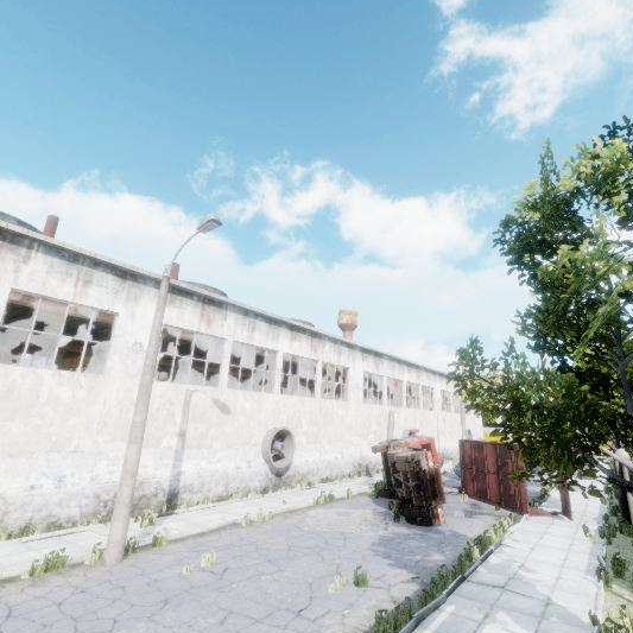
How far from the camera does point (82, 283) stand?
15788 mm

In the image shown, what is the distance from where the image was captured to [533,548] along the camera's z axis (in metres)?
13.1

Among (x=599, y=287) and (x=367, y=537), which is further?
(x=367, y=537)

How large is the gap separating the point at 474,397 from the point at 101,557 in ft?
37.9

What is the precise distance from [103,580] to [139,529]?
4779 millimetres

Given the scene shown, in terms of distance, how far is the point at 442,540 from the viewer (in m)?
13.8

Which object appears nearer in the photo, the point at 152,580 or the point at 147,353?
the point at 152,580

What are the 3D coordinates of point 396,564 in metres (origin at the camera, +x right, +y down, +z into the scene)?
(2.39, 7.27, 11.46)

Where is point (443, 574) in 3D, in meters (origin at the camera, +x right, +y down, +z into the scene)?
(3.30, 6.59, 9.93)

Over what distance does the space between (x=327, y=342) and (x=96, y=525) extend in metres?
17.1

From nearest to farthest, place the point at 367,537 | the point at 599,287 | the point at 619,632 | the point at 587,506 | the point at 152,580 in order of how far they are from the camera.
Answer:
the point at 599,287 → the point at 619,632 → the point at 152,580 → the point at 367,537 → the point at 587,506

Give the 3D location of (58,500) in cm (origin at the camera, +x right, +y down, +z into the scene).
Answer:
(-903, 647, 1450)

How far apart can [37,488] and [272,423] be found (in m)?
11.4

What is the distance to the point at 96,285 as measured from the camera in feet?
53.1

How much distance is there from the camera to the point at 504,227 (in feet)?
22.8

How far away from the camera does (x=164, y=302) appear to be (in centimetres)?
1344

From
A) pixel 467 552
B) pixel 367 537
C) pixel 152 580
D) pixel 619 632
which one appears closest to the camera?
pixel 619 632

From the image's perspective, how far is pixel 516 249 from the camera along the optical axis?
6763 millimetres

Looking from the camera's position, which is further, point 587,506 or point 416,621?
point 587,506

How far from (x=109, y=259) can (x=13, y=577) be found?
420 inches

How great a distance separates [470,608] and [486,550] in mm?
4724

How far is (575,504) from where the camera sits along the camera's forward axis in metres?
20.7

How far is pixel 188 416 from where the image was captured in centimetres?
1879
